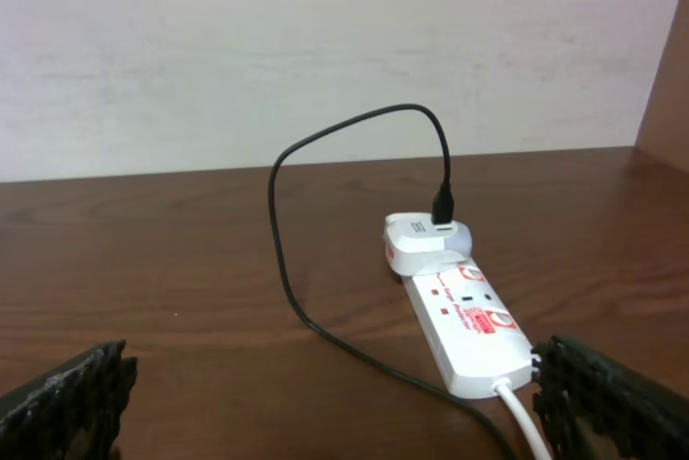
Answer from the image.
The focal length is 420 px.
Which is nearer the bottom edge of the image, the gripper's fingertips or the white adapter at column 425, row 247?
the gripper's fingertips
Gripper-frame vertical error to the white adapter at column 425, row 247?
8.3 cm down
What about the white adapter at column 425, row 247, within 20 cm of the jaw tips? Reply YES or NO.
NO
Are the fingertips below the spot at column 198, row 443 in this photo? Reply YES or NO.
NO
